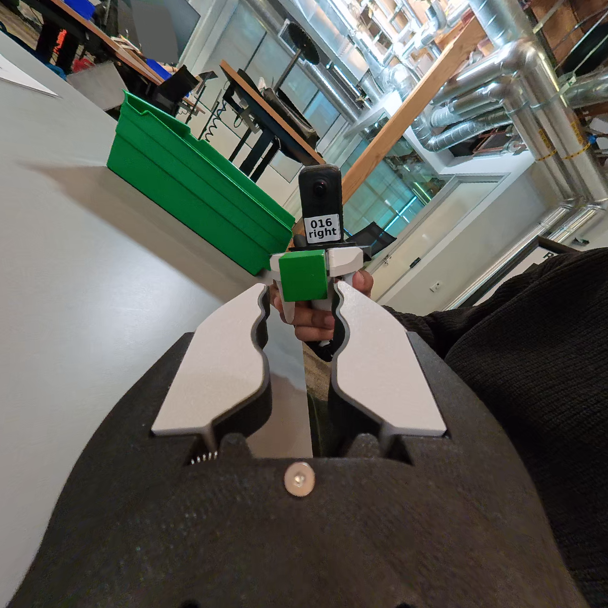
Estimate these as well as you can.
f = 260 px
far object point (555, 25) vs point (39, 77) ... point (555, 25)
point (104, 186) distance from lens ... 0.328 metres
point (104, 186) to point (41, 158) dist ... 0.057 metres
point (492, 182)/point (41, 158) closer to camera ... point (41, 158)
camera range to point (365, 51) ... 3.643 metres
point (302, 322) observed depth ... 0.254 metres
true distance point (39, 77) to point (492, 182) ... 3.919 metres
